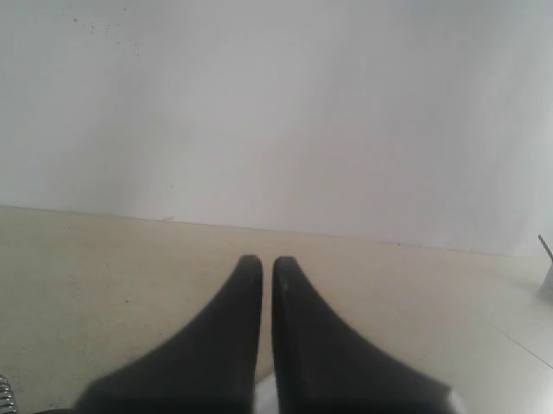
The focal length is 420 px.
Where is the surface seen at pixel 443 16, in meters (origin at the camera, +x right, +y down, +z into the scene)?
(0.330, -0.334, 0.839)

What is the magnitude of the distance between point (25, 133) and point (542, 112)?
1168 millimetres

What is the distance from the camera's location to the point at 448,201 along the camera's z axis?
1.10m

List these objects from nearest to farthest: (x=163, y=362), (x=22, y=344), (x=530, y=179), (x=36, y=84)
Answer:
(x=163, y=362) → (x=22, y=344) → (x=36, y=84) → (x=530, y=179)

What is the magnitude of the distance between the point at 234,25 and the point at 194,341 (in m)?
0.63

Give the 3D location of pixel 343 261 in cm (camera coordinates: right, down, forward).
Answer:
(13.6, 14.7, 84.0)

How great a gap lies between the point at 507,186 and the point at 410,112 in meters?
0.49

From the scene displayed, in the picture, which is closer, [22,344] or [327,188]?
[22,344]

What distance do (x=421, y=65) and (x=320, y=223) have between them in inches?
15.16

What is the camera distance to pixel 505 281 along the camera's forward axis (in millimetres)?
1100

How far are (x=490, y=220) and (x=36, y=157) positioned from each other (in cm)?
115.0

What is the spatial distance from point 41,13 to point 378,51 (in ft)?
1.81

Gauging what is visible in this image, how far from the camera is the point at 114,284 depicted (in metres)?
0.52

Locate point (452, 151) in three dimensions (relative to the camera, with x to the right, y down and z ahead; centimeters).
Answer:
(42.4, -8.7, 102.2)

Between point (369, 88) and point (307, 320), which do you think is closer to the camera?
point (307, 320)

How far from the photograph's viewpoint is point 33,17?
0.52 metres

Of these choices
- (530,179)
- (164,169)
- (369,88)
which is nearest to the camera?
(164,169)

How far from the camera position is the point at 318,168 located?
852mm

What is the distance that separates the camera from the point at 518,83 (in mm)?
1027

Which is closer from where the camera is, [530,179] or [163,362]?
[163,362]

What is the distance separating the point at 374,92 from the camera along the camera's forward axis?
2.748 feet

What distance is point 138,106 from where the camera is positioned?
61.7 centimetres

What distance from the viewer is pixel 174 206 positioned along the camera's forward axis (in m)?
0.73
